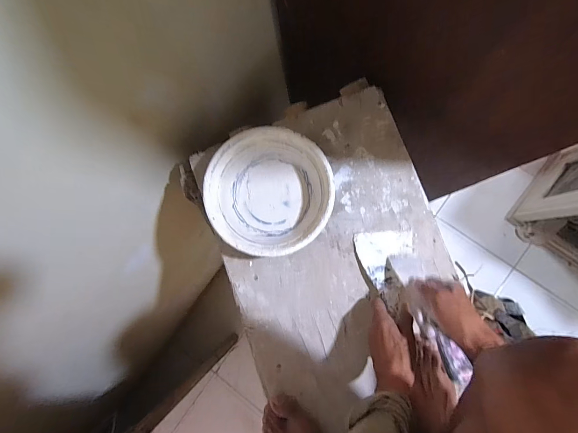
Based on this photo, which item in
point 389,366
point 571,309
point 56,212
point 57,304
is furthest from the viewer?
point 571,309

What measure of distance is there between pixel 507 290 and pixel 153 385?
165.8 cm

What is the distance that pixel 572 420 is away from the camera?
5.42 inches

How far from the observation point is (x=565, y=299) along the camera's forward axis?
4.290ft

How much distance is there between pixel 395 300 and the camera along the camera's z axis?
1.593 feet

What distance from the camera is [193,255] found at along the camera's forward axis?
1447mm

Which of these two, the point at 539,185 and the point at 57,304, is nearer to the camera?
the point at 57,304

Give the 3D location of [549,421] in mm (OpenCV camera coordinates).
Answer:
(120, 95, 142)

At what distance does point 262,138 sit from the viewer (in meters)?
0.501

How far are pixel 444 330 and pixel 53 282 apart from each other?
650mm

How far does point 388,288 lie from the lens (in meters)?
0.496

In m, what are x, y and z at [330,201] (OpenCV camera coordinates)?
(0.064, -0.023, 0.476)

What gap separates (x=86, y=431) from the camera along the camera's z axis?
3.716 feet

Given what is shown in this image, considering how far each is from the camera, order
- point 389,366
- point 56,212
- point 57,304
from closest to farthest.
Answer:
point 389,366 < point 56,212 < point 57,304

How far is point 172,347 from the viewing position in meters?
1.490

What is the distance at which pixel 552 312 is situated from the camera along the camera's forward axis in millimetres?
1314

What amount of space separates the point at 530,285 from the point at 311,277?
51.11 inches

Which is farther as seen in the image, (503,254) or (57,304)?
(503,254)

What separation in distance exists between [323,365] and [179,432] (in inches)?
51.31

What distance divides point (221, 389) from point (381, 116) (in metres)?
1.408

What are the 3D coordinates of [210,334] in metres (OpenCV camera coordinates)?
(-0.391, 0.590, 1.542)

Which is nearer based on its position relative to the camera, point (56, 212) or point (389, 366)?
point (389, 366)

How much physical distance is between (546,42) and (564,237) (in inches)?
45.43
